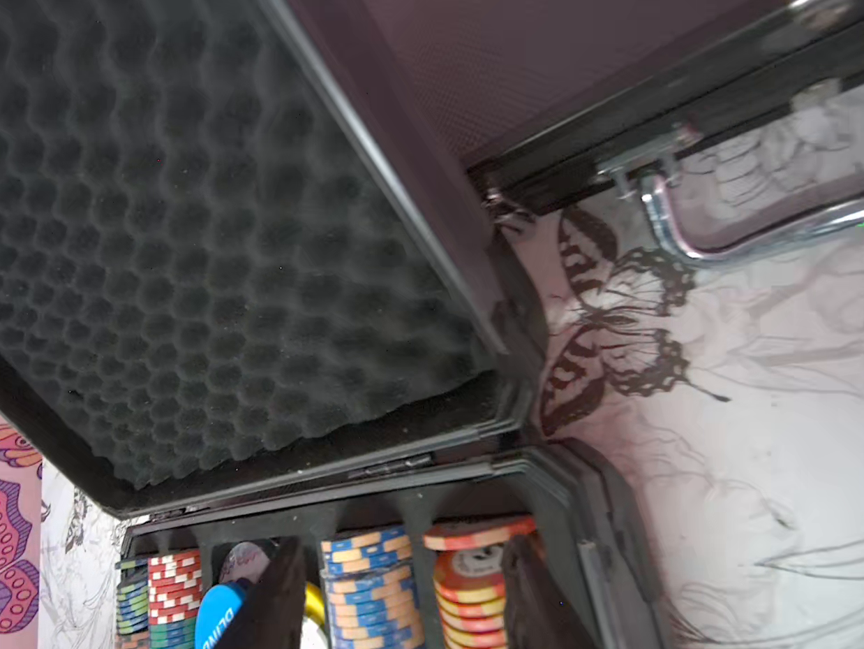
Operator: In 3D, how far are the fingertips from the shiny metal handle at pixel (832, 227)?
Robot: About 5.9 inches
